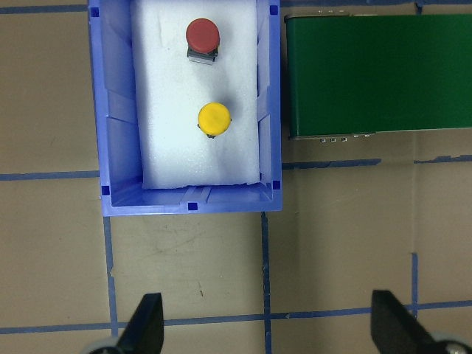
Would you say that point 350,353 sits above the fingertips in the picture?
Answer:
no
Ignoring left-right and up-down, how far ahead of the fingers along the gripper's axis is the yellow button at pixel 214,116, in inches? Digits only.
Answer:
10.3
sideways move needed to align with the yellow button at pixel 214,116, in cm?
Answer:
left: 4.1
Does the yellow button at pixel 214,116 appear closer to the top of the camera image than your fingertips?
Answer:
yes
